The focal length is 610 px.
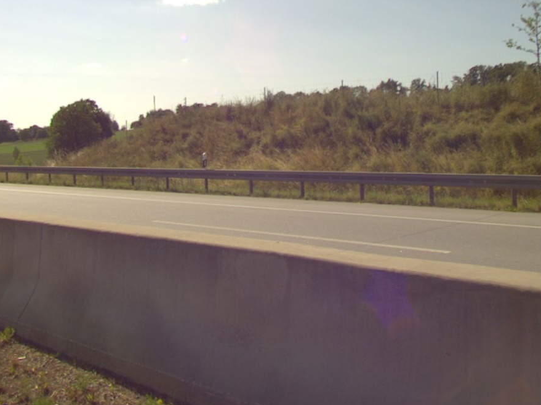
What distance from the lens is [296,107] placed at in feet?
91.7

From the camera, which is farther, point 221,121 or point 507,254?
point 221,121

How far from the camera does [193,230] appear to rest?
10599mm

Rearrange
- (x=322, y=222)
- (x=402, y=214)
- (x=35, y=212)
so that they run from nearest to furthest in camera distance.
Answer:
(x=322, y=222), (x=402, y=214), (x=35, y=212)

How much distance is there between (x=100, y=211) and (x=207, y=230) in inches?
195

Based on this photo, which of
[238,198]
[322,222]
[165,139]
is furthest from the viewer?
[165,139]

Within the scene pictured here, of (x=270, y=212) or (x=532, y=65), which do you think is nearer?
(x=270, y=212)

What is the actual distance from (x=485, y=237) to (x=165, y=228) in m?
5.26

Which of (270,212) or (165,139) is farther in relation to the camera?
(165,139)

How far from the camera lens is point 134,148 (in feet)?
103

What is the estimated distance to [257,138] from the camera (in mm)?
26808

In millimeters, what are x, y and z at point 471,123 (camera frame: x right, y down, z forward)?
(6768, -2590, 20840)

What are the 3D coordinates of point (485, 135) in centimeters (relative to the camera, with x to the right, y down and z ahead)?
(690, -212, 1997)

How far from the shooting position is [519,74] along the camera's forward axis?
2166 centimetres

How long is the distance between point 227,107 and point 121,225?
1978 cm

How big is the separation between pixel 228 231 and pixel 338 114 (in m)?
15.3

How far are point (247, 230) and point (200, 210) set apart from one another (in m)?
4.02

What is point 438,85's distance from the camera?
2346 cm

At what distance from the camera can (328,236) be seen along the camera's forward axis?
9668 millimetres

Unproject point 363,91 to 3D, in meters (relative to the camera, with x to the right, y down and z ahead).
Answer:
(4.01, -4.67, 26.41)

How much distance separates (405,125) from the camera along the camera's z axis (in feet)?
75.1

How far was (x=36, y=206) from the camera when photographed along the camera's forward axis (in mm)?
16005

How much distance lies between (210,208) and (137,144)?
57.2 ft
